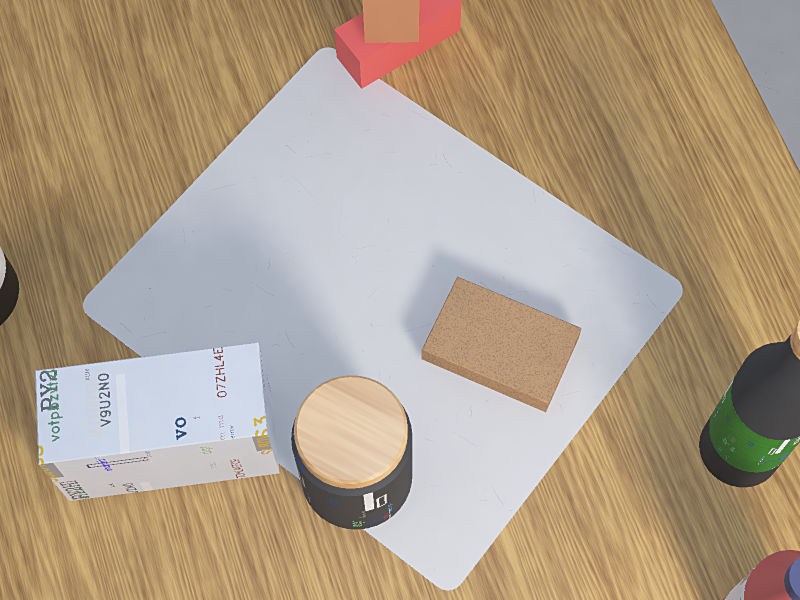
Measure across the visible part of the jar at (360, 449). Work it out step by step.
Physical size ≈ 7.9 cm
Edge pixels: (297, 467), (412, 436)
Size in the image = √((412 − 297)² + (467 − 436)²) = 119 px
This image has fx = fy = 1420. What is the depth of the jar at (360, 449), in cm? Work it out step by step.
Distance = focal length × physical size ÷ size in the image = 1420 × 7.9 ÷ 119 = 94.3 cm
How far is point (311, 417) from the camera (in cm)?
93.7
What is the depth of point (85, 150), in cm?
115.1
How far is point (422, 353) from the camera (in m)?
1.064
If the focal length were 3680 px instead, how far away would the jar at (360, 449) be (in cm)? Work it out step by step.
Distance = focal length × physical size ÷ size in the image = 3680 × 7.9 ÷ 119 = 244.3 cm
